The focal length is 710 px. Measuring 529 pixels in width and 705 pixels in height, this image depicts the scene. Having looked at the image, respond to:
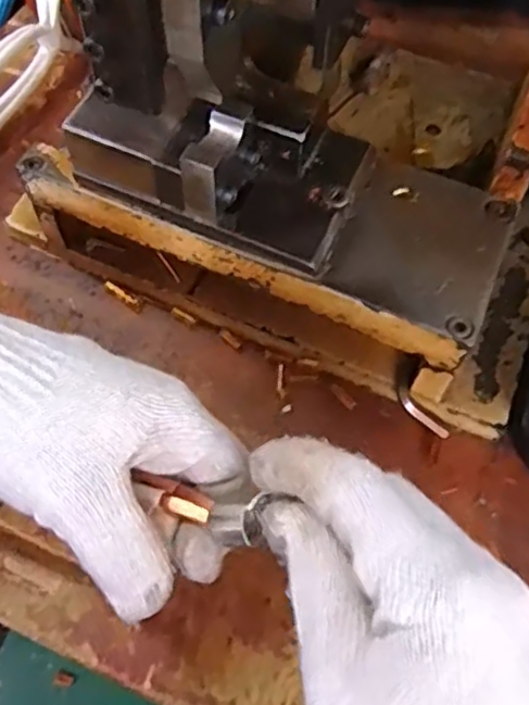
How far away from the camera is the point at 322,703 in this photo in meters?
0.233

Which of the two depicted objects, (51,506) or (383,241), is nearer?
(51,506)

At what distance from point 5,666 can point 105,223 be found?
84.1cm

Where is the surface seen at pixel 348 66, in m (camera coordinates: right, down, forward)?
(0.059, -0.205, 0.491)

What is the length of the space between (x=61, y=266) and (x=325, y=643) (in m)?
0.281

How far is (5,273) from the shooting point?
1.413ft

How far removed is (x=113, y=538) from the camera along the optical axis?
10.55 inches

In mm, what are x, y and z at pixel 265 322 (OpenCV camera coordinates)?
(0, -19, 395)

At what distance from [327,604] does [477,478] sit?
16.0cm

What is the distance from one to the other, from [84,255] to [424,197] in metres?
0.202

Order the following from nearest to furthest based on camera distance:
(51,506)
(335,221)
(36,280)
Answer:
(51,506) → (335,221) → (36,280)

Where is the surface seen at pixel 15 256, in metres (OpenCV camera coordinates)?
(-0.158, -0.061, 0.434)

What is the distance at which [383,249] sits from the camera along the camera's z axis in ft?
1.115

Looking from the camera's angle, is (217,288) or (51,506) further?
(217,288)

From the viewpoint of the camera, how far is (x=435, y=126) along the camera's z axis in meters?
0.460

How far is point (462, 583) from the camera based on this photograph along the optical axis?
220mm

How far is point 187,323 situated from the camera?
0.414 metres

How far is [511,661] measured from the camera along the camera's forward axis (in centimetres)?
21.6

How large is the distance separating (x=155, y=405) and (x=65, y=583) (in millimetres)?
129

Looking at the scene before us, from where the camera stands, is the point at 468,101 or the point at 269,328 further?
the point at 468,101

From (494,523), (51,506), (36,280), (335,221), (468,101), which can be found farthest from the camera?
(468,101)

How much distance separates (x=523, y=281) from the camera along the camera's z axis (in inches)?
16.37

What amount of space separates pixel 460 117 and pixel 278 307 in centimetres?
19.3
